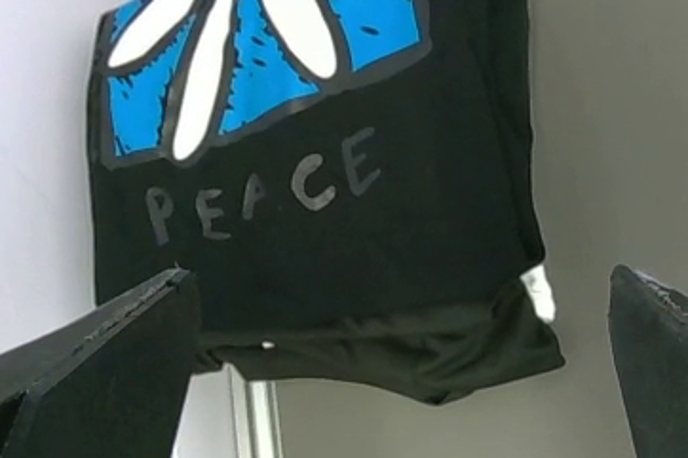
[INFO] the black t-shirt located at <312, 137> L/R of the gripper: Left
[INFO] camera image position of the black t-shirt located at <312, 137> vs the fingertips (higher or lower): Higher
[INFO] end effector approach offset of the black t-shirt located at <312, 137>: 15.2 cm
